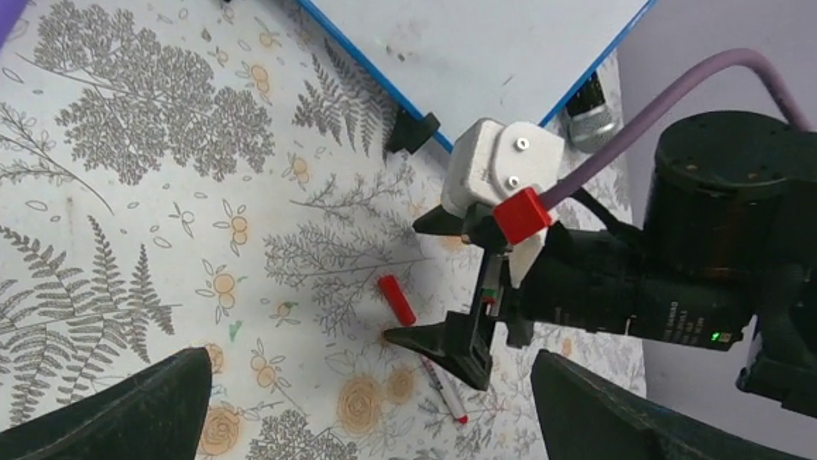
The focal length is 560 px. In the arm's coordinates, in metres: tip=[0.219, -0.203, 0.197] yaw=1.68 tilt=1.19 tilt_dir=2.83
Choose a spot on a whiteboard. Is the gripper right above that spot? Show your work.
Whiteboard: at (470, 38)
Going straight down, the gripper lands at: (121, 366)
Error right in the image: about 0.193 m
Error up in the image: about 0.228 m
Image right, in the arm's axes = (cos(yaw), sin(yaw)) = (cos(1.68), sin(1.68)) = (-0.109, 0.994)
Image up, in the arm's axes = (-sin(yaw), cos(yaw)) = (-0.994, -0.109)
Move = error right * image right + error up * image up = 0.193 * (-0.109, 0.994) + 0.228 * (-0.994, -0.109) = (-0.248, 0.167) m
Goal = tip + move = (0.219, -0.203) + (-0.248, 0.167) = (-0.029, -0.036) m
Length of the move = sqrt((-0.248)^2 + 0.167^2) = 0.299 m
Lined up (within 0.02 m)? 0.299 >= 0.02, so no
